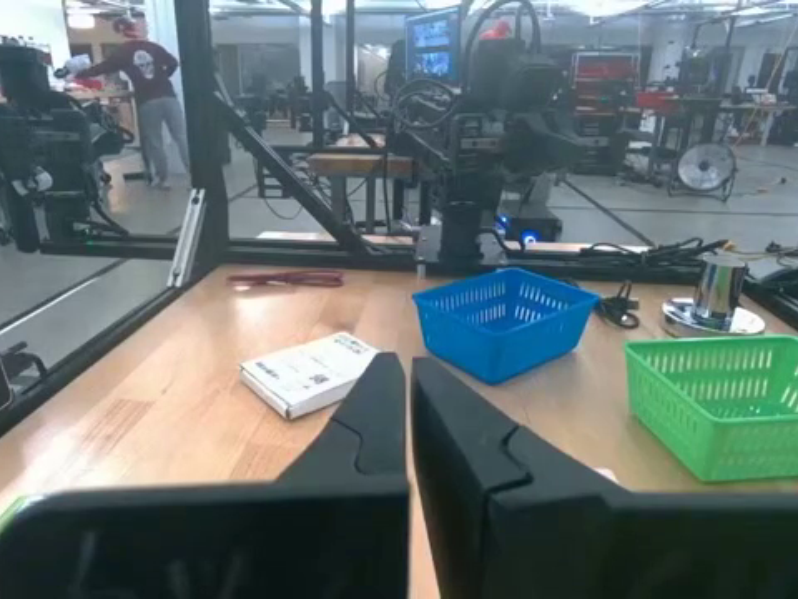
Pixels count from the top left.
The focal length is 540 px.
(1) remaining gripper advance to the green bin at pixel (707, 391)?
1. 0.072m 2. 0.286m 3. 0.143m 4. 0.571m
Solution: 2
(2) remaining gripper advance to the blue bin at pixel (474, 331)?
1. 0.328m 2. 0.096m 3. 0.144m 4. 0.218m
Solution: 1
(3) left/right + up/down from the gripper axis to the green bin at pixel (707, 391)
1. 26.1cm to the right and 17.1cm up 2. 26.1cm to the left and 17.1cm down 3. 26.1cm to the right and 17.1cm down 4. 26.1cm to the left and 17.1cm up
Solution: 3
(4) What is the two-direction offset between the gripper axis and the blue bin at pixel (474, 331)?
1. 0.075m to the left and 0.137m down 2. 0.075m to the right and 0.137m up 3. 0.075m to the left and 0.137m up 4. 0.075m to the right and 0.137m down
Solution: 4
